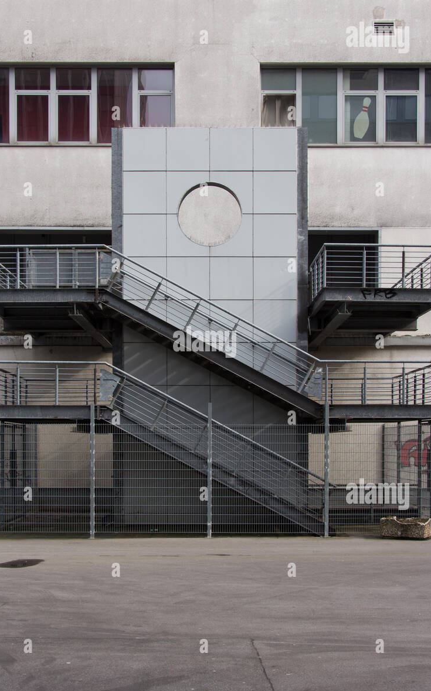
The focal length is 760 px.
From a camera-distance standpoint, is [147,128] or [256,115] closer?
[147,128]

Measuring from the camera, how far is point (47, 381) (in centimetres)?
2015

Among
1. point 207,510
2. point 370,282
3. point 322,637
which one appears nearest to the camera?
point 322,637

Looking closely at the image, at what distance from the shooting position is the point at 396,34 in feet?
71.3

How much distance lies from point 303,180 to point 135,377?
19.8 feet

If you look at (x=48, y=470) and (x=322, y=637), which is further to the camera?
(x=48, y=470)

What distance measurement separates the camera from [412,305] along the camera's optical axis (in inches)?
672

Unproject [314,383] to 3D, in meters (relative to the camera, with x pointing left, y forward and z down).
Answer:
(-2.19, 16.87, 0.85)

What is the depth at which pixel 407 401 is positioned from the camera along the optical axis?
16.7 m

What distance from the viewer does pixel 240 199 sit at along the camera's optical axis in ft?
58.4

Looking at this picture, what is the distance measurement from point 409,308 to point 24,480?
9.93m

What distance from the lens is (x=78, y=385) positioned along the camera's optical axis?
20348 millimetres

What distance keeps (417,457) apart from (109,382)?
313 inches

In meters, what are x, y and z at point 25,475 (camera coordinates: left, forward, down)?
(4.54, 18.05, 3.10)

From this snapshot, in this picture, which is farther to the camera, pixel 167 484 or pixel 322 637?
pixel 167 484

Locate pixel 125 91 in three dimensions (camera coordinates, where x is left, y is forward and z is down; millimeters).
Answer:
(2546, 21814, -7201)

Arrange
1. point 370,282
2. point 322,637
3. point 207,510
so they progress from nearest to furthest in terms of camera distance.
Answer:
point 322,637, point 207,510, point 370,282

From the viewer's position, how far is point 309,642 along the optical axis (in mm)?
7170

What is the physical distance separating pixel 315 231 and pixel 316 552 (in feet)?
34.5

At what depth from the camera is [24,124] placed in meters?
21.7

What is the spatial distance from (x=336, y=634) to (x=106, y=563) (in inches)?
210

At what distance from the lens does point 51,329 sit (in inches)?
758

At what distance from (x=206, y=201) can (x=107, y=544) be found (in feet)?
26.9
